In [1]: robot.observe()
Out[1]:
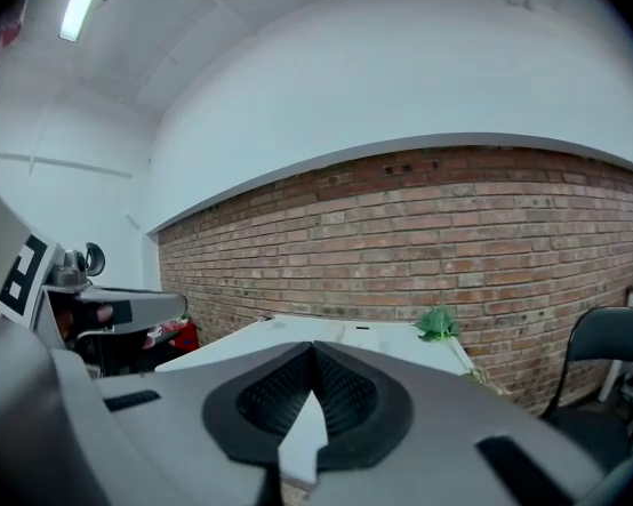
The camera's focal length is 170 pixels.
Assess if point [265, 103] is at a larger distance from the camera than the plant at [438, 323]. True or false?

true

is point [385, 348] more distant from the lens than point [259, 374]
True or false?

true

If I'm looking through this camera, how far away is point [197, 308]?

1.161 metres

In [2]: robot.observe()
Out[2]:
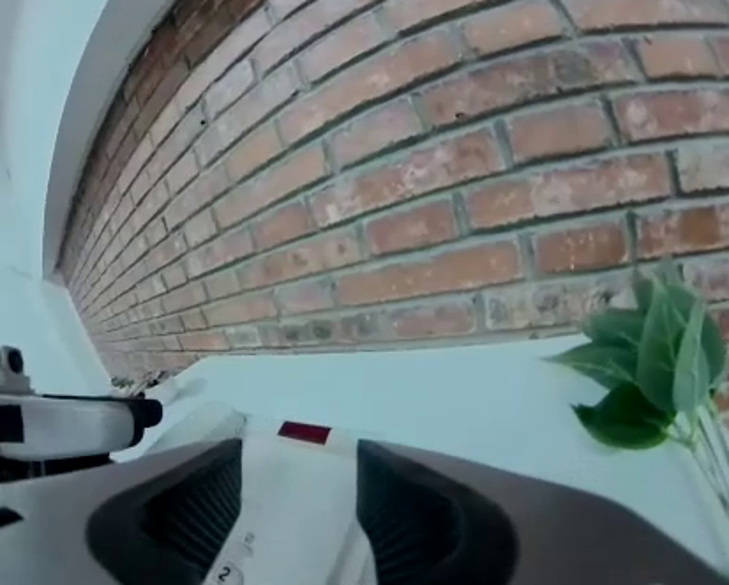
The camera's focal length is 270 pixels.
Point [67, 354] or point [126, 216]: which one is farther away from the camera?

point [67, 354]

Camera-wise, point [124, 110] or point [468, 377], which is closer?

point [468, 377]

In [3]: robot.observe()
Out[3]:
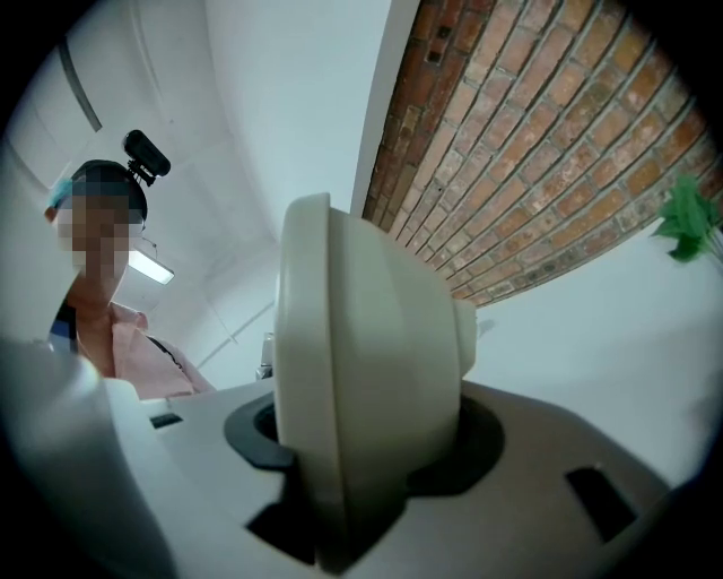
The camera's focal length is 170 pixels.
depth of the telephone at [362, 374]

0.056 metres

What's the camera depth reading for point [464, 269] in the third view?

0.588 metres

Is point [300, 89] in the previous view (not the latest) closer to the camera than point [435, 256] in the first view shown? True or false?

true

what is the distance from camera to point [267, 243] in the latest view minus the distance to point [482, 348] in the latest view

2.046 metres

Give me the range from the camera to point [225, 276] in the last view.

2.212 metres

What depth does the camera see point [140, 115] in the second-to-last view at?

0.386 metres

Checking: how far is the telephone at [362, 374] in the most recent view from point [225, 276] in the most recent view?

3.008 metres

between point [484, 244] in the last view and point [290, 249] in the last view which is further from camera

point [484, 244] in the last view

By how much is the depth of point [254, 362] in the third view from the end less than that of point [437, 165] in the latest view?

0.337 metres

